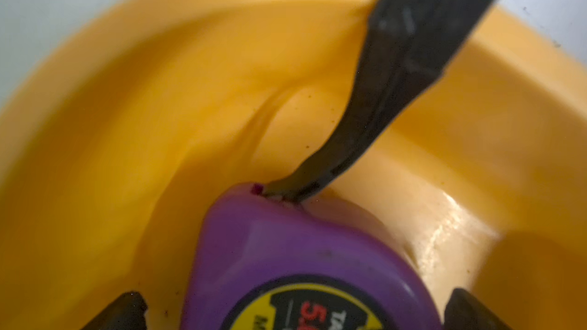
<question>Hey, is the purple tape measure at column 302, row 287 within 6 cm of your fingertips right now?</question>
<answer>yes</answer>
